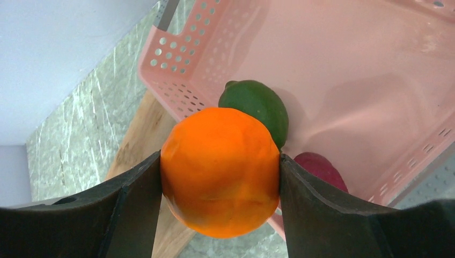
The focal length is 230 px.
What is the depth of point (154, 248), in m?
0.380
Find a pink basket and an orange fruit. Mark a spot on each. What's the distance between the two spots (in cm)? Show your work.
Pink basket: at (161, 59), depth ≈ 29.5 cm
Orange fruit: at (217, 145), depth ≈ 11.8 cm
Difference across the image ≈ 12.6 cm
Depth difference = 29.5 - 11.8 = 17.7 cm
Total distance = sqrt(difference across the image^2 + depth difference^2) = sqrt(12.6^2 + 17.7^2) = 21.7 cm
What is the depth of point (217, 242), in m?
0.321
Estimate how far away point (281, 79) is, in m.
0.267
